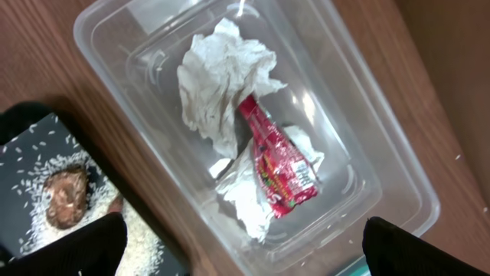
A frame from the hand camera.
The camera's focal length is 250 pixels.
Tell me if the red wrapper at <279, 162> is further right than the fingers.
yes
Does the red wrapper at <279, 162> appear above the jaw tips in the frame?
Yes.
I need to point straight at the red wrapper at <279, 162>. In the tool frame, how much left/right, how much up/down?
It's 3.8 centimeters to the right and 7.2 centimeters down in the gripper's frame.
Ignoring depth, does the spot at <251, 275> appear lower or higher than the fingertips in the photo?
The spot at <251, 275> is lower in the photo.
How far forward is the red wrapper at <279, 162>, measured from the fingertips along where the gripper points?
The red wrapper at <279, 162> is 16.4 centimeters ahead.
